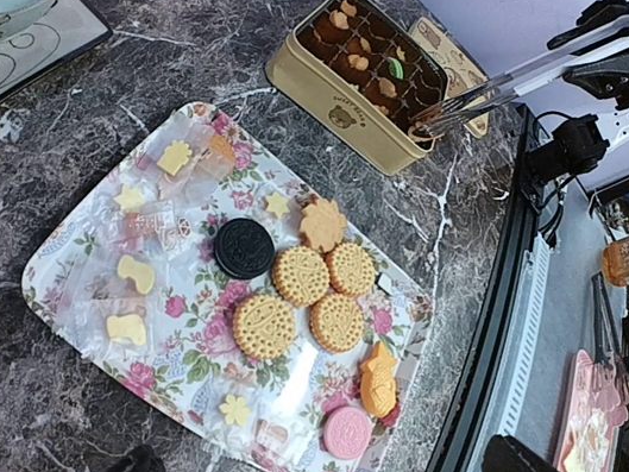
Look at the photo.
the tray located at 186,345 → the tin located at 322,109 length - 25.5 centimetres.
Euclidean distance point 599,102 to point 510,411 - 67.1 centimetres.
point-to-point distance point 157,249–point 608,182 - 96.6 centimetres.
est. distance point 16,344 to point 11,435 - 5.8 centimetres.
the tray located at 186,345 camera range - 26.0 centimetres.
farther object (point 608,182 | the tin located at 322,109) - Point 608,182.
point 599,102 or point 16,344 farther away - Point 599,102.
